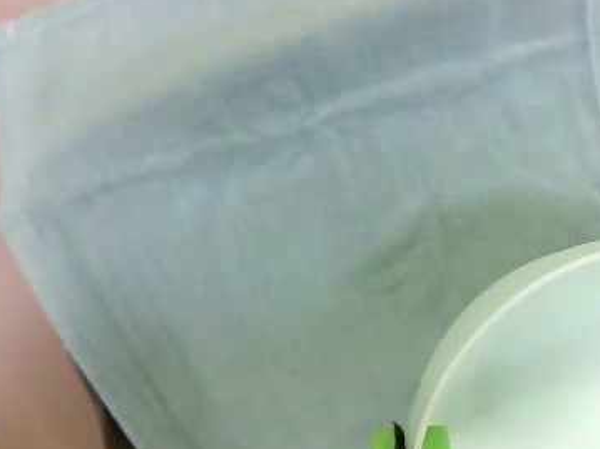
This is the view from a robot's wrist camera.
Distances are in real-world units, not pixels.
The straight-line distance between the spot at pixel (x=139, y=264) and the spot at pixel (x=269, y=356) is 5.2 centimeters.
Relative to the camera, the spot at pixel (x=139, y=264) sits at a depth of 19.1 centimeters.
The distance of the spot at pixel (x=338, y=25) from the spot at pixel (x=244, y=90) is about 3.6 centimeters.
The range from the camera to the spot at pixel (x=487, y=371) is 15.6 centimeters.
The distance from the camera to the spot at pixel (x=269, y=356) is 19.8 centimeters.
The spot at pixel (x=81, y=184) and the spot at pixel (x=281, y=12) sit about 8.4 centimeters from each other.
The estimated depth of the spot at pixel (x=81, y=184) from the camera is 18.6 centimeters.
